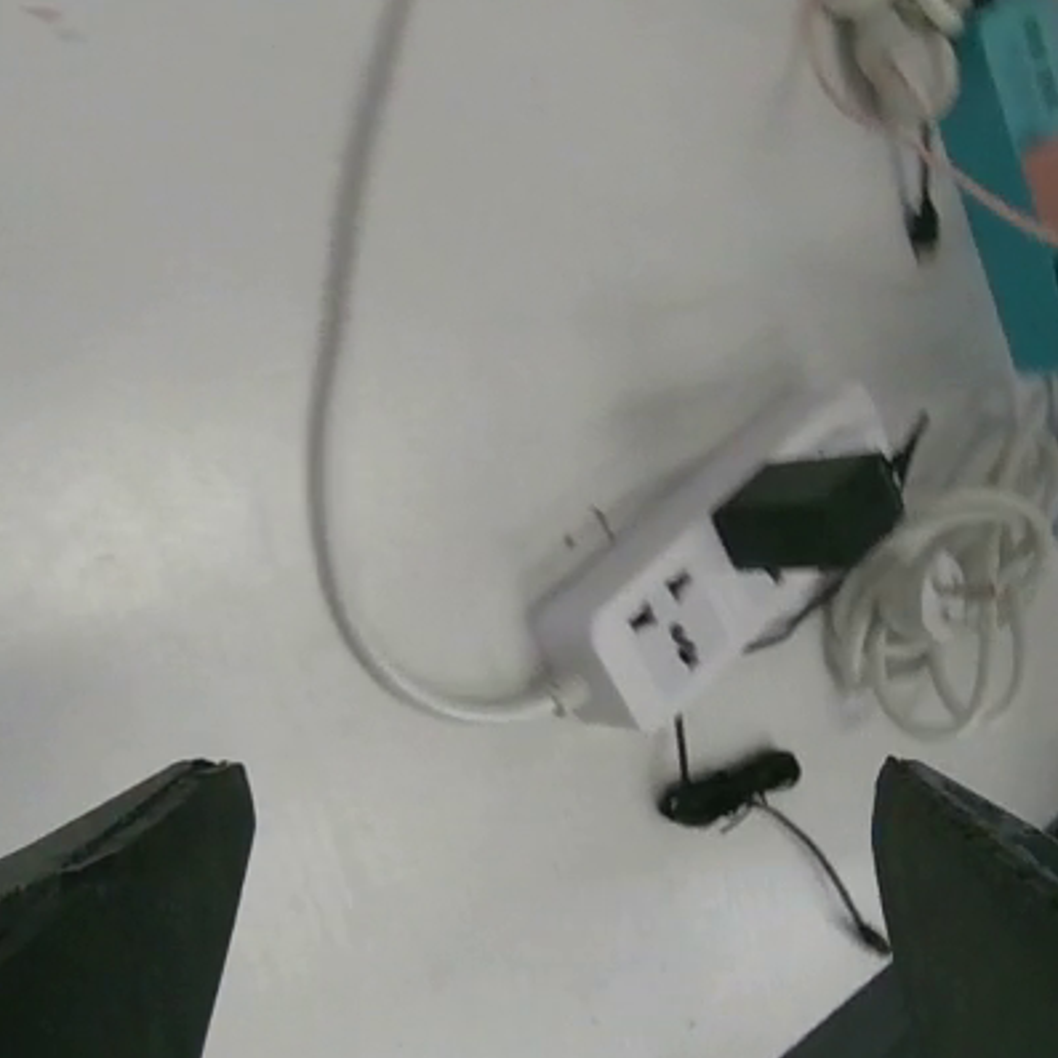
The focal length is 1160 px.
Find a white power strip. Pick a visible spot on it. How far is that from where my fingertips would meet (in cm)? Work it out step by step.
Where the fingertips would meet: pixel (556, 787), depth ≈ 14.9 cm
White power strip: pixel (656, 616), depth ≈ 38.3 cm
Ahead = object depth − fingertip depth = 38.3 − 14.9 = 23.4 cm
Right of the fingertips ≈ 3.1 cm
Down from the fingertips ≈ -2.7 cm
Distance = √(ahead² + right² + down²) = √(23.4² + 3.1² + (-2.7)²) = 23.8 cm
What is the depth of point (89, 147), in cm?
29.5
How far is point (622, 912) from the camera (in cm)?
42.2
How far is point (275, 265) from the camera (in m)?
0.33
